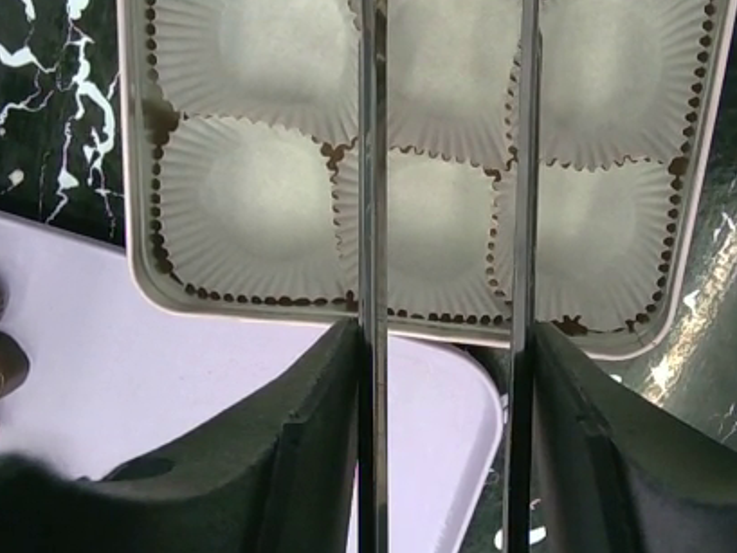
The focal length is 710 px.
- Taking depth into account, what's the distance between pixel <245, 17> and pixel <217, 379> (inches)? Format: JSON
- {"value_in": 6.0}
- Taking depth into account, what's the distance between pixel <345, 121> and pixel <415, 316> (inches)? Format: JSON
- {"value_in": 2.8}
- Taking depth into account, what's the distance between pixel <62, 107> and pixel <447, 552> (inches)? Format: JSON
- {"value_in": 9.8}
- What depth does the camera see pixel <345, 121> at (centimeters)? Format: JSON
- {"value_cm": 24.4}
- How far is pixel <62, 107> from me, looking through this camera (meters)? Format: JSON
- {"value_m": 0.287}
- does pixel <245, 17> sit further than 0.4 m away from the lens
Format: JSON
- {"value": false}
